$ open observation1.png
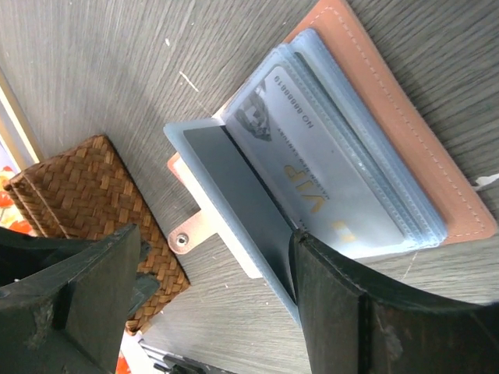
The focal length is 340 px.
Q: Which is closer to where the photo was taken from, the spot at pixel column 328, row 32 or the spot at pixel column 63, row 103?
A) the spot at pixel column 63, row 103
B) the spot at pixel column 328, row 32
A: B)
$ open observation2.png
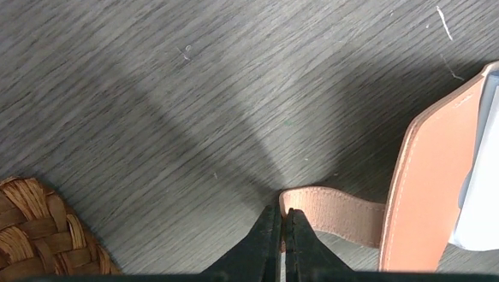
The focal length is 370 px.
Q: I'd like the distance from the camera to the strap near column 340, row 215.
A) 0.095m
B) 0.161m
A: B)
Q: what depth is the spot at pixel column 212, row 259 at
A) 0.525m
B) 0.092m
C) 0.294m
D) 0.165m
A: D)
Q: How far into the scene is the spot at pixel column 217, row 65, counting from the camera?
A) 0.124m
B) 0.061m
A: A)
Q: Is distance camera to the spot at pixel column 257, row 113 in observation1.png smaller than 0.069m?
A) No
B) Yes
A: A)
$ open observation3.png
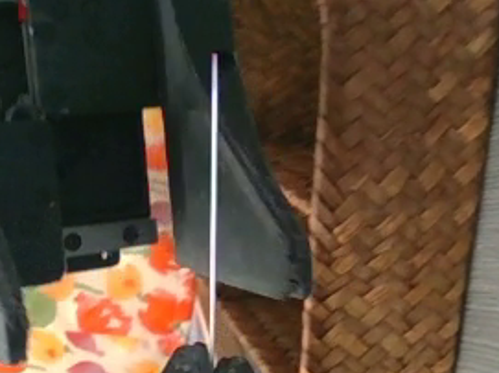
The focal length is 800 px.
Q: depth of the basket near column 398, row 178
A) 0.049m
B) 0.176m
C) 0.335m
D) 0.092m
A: C)
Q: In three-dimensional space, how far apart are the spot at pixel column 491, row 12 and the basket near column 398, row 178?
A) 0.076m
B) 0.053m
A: A)
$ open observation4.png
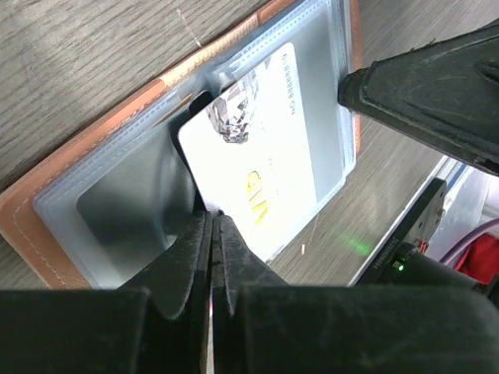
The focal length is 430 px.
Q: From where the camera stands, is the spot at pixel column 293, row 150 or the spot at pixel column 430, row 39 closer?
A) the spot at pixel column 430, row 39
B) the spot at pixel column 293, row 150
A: B)
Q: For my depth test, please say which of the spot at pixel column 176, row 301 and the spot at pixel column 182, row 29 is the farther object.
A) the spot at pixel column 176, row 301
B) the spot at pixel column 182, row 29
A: B)
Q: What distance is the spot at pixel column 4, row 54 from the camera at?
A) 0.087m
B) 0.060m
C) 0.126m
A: A)
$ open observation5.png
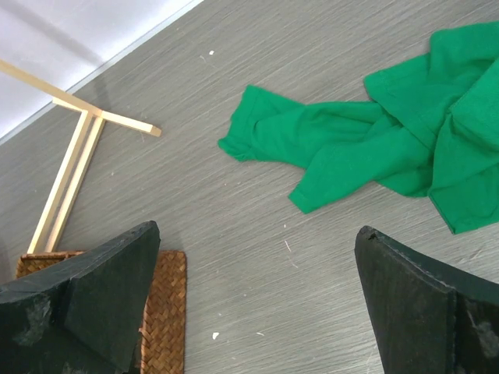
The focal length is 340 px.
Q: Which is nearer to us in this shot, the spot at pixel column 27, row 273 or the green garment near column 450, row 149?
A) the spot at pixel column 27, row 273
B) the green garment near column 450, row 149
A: B)
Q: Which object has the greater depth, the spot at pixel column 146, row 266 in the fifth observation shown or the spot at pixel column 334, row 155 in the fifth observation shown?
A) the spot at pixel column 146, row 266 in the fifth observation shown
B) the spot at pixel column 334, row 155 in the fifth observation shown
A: B)
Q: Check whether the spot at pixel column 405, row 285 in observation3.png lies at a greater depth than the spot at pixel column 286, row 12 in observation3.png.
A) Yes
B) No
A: B)
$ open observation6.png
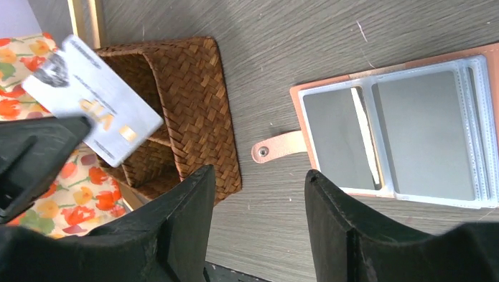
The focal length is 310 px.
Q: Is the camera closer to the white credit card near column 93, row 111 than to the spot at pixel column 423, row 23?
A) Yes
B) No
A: B)
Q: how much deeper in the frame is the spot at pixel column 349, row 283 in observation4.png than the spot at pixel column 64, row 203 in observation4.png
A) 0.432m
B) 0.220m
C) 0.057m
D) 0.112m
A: B)
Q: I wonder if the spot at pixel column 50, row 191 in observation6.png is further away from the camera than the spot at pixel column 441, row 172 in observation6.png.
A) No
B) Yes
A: B)
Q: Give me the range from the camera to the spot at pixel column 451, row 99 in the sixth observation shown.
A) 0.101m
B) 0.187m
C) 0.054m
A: B)
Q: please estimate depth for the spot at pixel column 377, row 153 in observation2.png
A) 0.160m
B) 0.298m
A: A)
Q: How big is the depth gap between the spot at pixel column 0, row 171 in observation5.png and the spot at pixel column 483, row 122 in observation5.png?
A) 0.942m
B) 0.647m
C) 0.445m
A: C)
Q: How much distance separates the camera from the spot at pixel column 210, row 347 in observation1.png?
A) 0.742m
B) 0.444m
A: B)
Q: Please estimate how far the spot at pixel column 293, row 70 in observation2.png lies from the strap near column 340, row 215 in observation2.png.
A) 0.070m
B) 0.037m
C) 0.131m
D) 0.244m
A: A)
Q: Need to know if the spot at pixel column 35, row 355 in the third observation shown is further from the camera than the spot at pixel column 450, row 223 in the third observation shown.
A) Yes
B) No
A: A)
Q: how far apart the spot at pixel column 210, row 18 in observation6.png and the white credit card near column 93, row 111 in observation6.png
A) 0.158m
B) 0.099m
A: A)
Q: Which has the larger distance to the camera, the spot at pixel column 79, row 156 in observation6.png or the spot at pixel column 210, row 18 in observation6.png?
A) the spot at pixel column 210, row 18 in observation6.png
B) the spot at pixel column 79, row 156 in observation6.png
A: B)
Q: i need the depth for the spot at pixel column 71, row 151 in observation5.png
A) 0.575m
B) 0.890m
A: A)
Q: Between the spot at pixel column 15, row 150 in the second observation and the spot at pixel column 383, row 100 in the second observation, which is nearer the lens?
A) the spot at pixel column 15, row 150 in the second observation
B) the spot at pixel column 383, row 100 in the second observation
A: A)
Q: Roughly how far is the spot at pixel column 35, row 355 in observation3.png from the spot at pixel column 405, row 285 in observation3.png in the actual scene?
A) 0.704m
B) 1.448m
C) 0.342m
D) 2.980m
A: C)
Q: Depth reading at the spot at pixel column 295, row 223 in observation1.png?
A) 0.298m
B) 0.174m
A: B)
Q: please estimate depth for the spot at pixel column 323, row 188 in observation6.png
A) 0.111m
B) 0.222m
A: A)
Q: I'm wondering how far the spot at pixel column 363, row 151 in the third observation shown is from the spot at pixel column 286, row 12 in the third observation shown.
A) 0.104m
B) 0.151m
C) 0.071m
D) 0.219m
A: B)
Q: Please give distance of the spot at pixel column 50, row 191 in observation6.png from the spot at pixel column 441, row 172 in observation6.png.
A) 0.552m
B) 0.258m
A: A)
